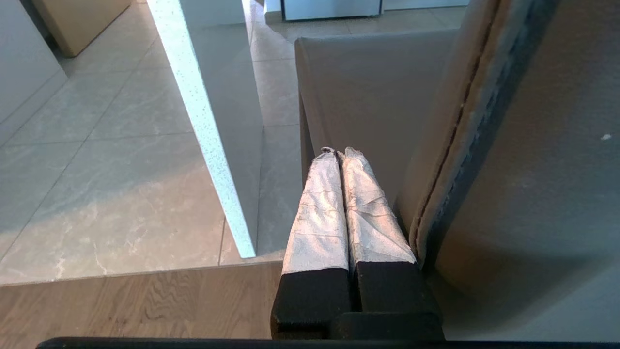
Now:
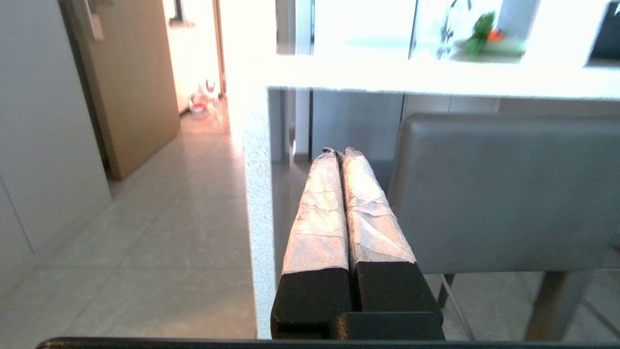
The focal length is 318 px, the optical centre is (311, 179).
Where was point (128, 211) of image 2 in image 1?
[87, 87]
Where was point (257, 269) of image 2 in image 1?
[186, 87]
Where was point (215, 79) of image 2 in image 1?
out of view
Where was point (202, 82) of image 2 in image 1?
out of view
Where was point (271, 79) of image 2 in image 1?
out of view
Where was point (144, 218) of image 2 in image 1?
[106, 93]
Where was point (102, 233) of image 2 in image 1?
[64, 110]
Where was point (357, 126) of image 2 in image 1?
out of view
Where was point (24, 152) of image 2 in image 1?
out of view
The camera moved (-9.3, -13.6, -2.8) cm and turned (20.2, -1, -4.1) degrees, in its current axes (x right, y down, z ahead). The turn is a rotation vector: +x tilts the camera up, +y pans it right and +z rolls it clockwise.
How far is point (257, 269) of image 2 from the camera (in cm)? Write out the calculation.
In image 1: (186, 87)
Lens distortion: small
Corrected for the turn = (186, 87) rotated by (-20.2, 1, 4.1) degrees = (200, 194)
Disparity in y = 194 - 269 = -75 px
Pixels from centre = 194 - 179 = 15 px
Depth = (focal length · move down - pixels from centre · move ahead) / disparity = (318 · (-13.6) - 15 · (-2.8)) / (-75) = (-4324.8 - (-42)) / (-75) = -4282.8 / (-75) = 57.1 cm
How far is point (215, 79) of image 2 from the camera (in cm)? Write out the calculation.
In image 1: out of view, so can't triangulate
Estimated depth ≈ 419.6 cm
